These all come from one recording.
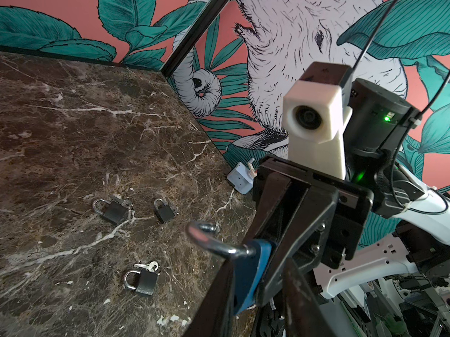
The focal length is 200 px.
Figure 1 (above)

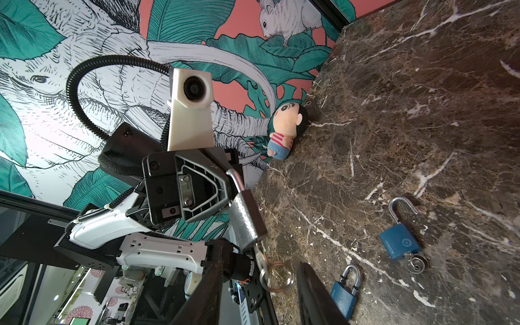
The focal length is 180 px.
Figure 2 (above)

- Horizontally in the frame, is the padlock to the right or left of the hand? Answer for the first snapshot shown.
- left
